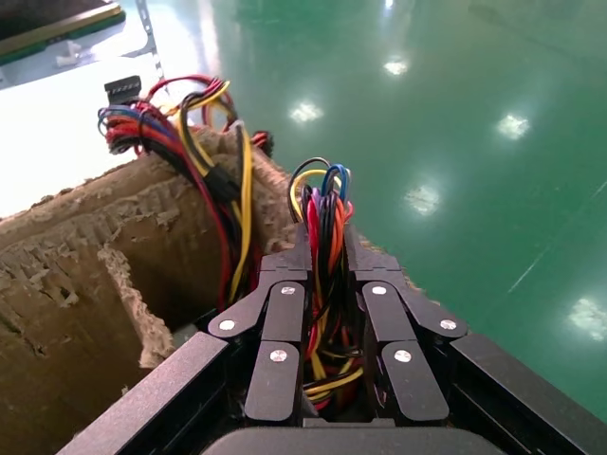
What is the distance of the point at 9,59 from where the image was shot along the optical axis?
126.7cm

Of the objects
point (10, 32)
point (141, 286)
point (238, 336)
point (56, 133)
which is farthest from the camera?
point (10, 32)

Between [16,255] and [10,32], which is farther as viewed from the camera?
[10,32]

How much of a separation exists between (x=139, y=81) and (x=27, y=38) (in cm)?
139.2

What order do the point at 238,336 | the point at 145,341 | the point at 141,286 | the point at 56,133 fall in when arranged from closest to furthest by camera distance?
the point at 238,336
the point at 145,341
the point at 141,286
the point at 56,133

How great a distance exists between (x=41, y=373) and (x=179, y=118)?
177 millimetres

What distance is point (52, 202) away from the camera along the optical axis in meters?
0.198

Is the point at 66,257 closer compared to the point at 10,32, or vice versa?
the point at 66,257

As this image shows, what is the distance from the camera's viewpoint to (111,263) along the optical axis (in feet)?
0.651

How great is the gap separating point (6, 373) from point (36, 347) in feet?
0.072

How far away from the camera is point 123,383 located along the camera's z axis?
1.010 feet

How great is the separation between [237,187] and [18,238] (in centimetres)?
10.8

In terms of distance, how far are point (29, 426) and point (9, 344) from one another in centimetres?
9.0

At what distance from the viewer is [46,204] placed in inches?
7.77

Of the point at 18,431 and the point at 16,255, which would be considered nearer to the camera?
the point at 16,255

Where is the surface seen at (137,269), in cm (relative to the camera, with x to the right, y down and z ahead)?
(-9.8, 2.5, 24.4)

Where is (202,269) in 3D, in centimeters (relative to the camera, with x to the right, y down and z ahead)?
(-6.7, 2.8, 27.5)

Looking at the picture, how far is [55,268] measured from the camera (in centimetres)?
20.9

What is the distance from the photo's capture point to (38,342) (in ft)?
0.756

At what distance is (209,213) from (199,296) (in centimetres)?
6.9

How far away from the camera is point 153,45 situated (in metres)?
1.404

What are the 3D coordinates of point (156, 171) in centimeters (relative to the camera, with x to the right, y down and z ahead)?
(-7.9, -3.0, 22.1)

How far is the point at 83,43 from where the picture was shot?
54.61 inches
